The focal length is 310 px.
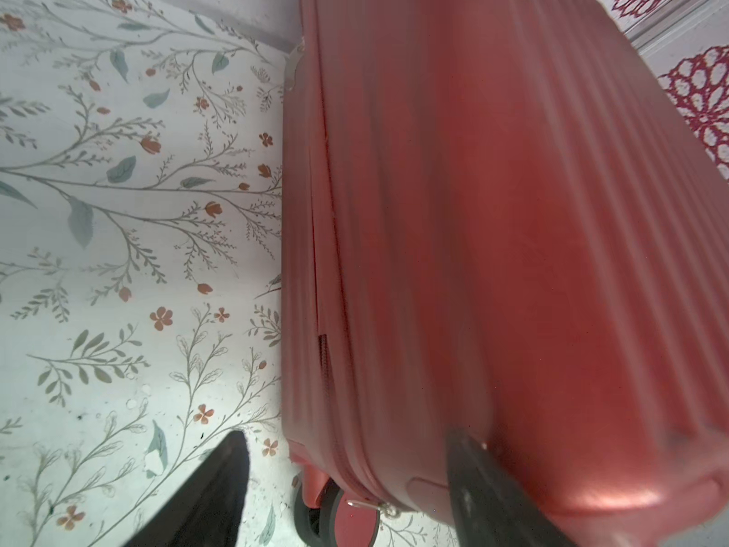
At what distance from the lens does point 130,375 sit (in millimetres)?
219

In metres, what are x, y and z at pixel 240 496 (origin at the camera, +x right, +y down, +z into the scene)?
(-0.037, 0.062, 0.090)

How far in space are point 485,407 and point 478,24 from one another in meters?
0.129

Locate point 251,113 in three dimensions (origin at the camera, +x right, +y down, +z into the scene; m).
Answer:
(-0.125, -0.165, 0.332)

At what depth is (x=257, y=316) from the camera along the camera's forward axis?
0.918 ft

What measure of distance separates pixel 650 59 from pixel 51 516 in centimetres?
95.2

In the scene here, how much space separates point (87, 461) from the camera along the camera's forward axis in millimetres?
196

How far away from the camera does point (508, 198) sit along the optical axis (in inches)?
3.90

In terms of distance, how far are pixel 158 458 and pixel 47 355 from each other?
0.100m

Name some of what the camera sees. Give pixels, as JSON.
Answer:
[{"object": "thin dark red zippers", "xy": [324, 354]}]

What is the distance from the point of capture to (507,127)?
104 millimetres

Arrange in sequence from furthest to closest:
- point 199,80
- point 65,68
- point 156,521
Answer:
point 199,80 → point 65,68 → point 156,521

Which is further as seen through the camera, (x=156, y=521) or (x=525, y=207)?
(x=525, y=207)

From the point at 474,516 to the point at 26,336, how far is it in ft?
0.911

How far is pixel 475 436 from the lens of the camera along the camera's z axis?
0.326 feet

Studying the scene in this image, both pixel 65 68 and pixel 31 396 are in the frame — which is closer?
pixel 31 396

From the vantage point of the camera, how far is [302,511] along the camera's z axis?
250 millimetres

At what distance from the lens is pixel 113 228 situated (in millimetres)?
236
